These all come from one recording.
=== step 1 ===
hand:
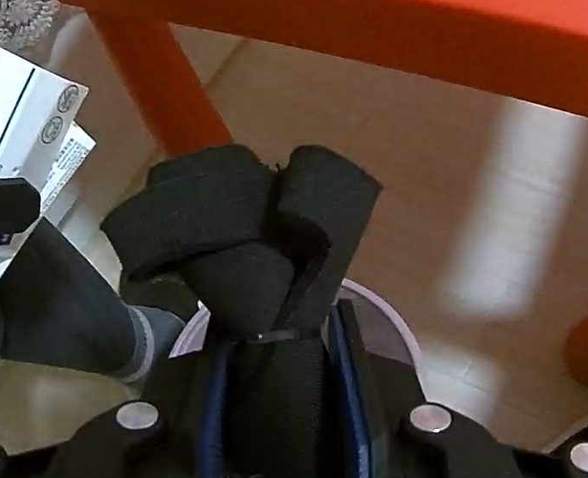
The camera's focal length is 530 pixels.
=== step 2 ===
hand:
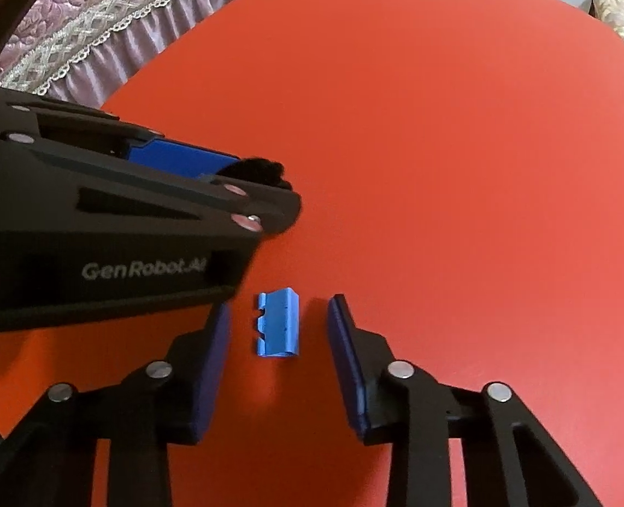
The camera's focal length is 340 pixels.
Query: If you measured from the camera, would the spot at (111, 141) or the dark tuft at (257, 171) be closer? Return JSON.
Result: {"value": "spot at (111, 141)"}
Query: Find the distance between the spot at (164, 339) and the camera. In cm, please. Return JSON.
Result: {"value_cm": 13.1}
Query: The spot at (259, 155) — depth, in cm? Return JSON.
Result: {"value_cm": 17.4}
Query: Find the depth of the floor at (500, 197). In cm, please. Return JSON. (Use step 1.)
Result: {"value_cm": 64.6}
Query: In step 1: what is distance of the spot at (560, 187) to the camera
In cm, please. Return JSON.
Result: {"value_cm": 63.2}
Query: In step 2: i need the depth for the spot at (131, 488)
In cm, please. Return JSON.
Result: {"value_cm": 4.4}
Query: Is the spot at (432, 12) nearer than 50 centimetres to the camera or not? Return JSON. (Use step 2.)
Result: {"value": true}
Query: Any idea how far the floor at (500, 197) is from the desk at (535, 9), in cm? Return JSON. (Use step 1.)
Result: {"value_cm": 50.6}
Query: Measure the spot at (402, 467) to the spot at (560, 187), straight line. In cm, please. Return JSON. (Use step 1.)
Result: {"value_cm": 65.6}
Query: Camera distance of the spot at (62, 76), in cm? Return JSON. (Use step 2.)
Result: {"value_cm": 22.9}
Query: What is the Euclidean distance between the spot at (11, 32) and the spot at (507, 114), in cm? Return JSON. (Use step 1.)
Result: {"value_cm": 63.1}
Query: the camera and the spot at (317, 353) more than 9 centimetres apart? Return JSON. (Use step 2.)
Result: {"value": true}
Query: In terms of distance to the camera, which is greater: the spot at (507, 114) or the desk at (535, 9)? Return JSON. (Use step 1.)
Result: {"value": "spot at (507, 114)"}
